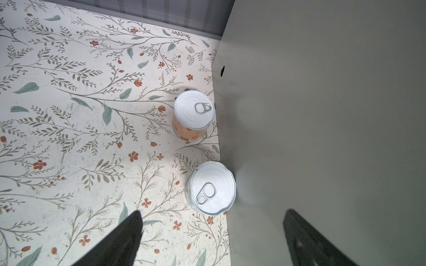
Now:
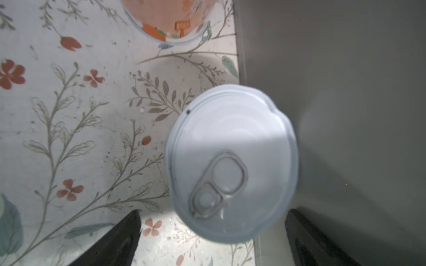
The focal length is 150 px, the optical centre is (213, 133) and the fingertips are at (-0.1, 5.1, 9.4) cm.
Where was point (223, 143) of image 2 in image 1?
[208, 180]
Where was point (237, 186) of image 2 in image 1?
[213, 194]
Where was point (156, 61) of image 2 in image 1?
[183, 149]
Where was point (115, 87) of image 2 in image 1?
[167, 159]
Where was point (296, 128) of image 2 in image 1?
[235, 175]
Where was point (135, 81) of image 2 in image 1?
[175, 157]
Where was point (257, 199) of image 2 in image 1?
[220, 200]
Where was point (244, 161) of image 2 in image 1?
[215, 186]
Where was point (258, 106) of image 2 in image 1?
[220, 167]
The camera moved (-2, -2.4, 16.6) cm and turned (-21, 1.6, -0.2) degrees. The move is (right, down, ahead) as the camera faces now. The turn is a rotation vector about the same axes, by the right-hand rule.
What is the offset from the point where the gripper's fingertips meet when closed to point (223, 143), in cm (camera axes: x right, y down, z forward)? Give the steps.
Match in image 1: (208, 180)
Lens distortion: small, but non-square pixels can throw off triangulation
Depth: about 7.5 cm
Right of the camera = (x - centre x) * depth / focal length = (223 - 213) * 7.5 / 150 = 0.5 cm
Down from the camera = (y - centre y) * depth / focal length = (143 - 133) * 7.5 / 150 = 0.5 cm
From the fingertips = (right, down, depth) - fingertips = (0.5, 0.5, 7.5) - (-0.1, 5.1, 9.4) = (0.6, -4.6, -1.9) cm
Is that point where the fingertips would close? no
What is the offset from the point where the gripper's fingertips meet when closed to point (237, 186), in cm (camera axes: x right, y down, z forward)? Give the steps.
Match in image 1: (213, 194)
Lens distortion: small, but non-square pixels can throw off triangulation
Depth: about 7.7 cm
Right of the camera: about 1.3 cm
Down from the camera: about 2.5 cm
From the fingertips = (right, down, depth) - fingertips = (1.3, 2.5, 7.7) - (-0.1, 5.1, 9.4) = (1.4, -2.6, -1.7) cm
Is that point where the fingertips would close? no
